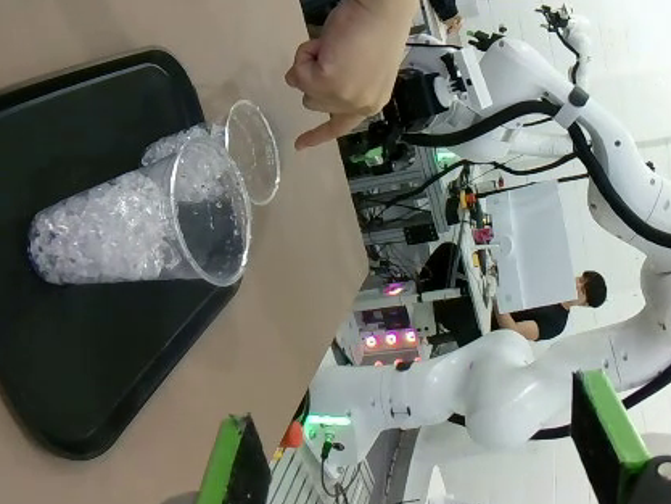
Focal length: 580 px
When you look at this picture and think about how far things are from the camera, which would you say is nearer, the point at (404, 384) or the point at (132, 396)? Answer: the point at (132, 396)
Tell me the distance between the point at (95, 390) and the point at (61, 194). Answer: roughly 155 millimetres
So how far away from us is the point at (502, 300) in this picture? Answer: roughly 2621 millimetres
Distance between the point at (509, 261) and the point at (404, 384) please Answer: roughly 1821 millimetres
